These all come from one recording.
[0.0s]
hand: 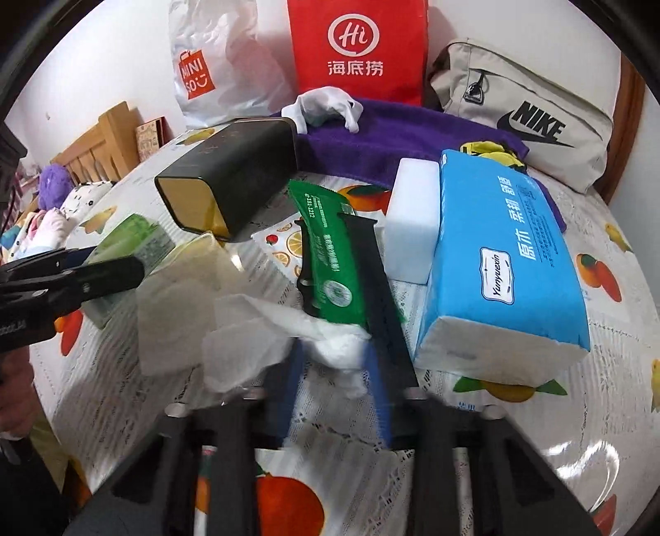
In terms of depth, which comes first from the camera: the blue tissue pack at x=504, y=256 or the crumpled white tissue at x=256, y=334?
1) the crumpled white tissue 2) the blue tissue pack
2
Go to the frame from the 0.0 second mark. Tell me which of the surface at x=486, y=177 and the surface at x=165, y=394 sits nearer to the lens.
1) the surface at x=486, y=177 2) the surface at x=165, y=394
2
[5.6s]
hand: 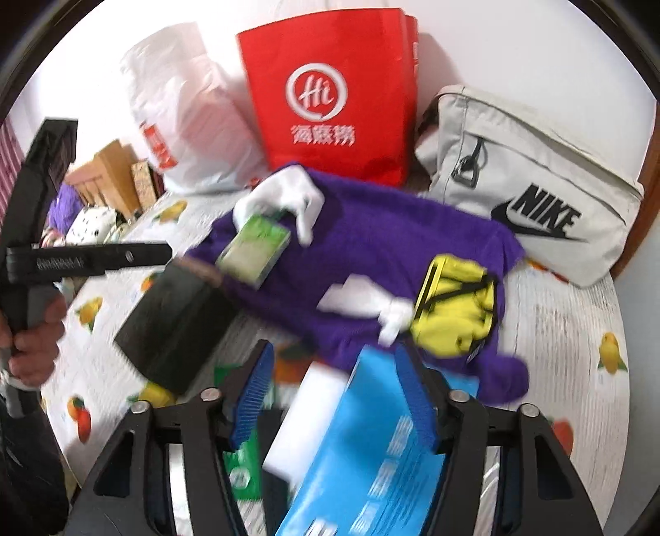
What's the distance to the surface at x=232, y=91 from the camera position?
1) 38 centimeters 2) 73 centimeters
1
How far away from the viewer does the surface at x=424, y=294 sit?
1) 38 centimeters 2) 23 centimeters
2
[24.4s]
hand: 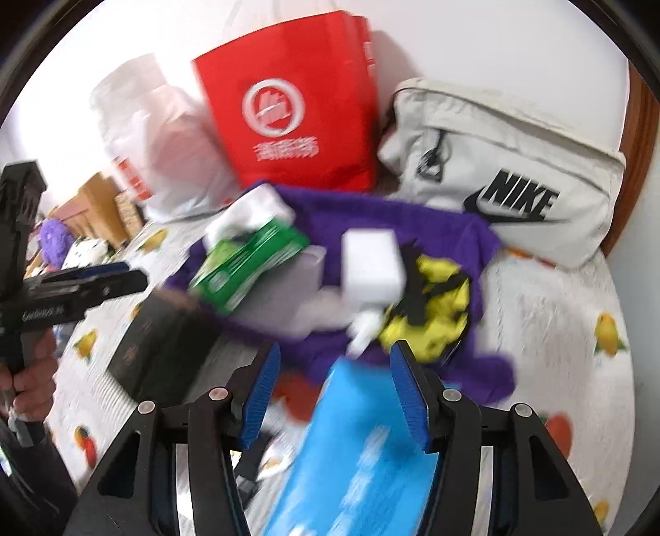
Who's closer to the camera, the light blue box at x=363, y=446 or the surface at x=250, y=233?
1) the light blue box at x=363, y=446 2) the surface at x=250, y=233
1
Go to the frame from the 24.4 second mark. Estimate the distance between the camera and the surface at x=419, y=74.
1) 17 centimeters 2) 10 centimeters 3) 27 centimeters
3
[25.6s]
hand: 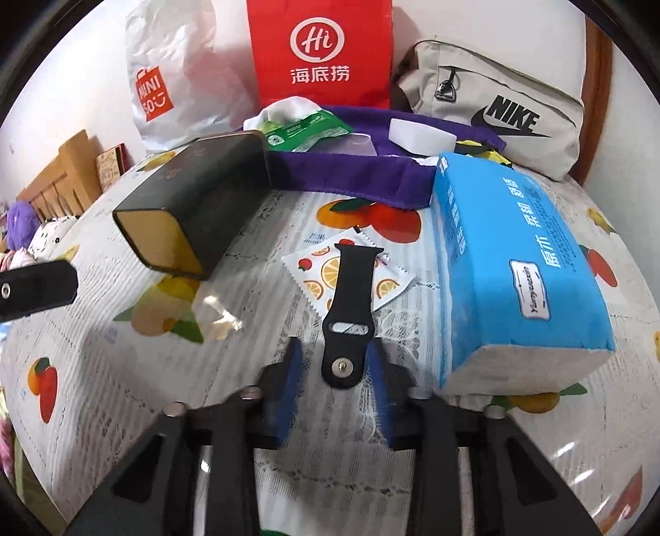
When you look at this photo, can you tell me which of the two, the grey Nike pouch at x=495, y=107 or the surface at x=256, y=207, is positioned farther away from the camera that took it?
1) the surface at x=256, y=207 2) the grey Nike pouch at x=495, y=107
2
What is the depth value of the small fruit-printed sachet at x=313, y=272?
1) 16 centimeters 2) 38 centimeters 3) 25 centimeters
1
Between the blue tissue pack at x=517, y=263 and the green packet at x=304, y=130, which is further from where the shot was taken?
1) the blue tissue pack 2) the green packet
2
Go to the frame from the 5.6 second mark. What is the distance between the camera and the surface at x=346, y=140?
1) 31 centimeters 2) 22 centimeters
1
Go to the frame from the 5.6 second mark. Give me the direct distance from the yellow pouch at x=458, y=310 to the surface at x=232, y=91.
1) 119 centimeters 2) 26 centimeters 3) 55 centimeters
3
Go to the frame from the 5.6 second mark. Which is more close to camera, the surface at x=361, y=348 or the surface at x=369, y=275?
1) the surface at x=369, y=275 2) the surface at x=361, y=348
2
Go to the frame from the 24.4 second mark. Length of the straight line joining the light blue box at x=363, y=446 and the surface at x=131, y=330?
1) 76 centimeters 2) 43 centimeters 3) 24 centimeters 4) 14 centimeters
3
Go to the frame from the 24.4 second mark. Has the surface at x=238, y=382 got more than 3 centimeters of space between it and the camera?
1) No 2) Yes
2
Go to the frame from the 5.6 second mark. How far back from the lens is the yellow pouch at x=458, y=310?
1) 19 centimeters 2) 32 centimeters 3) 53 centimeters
1
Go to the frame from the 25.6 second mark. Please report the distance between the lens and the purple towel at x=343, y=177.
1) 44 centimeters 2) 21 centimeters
2
